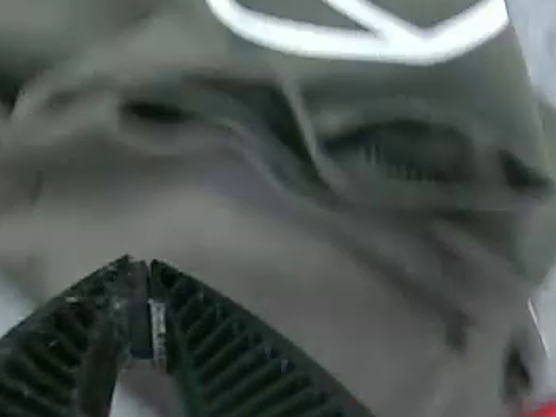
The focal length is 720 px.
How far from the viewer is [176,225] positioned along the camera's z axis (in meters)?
0.159

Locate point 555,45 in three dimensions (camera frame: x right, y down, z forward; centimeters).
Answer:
(7.4, -4.4, 20.2)

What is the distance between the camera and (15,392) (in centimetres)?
9.5

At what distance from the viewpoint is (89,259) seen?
0.155 m

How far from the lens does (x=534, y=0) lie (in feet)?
0.644

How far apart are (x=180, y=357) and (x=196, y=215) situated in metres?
0.055

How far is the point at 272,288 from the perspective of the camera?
0.169 meters

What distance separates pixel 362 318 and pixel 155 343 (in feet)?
0.224

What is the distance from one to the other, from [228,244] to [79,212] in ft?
0.112

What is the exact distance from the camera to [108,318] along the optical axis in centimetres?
11.3

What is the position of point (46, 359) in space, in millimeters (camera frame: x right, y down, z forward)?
(-33, 22, 101)

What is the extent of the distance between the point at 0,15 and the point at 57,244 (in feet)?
0.162

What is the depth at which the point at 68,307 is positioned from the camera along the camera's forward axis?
4.51 inches

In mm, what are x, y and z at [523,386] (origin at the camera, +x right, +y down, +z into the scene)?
(70, 51, 219)

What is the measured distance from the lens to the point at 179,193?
15.8cm

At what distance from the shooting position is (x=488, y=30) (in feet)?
0.508
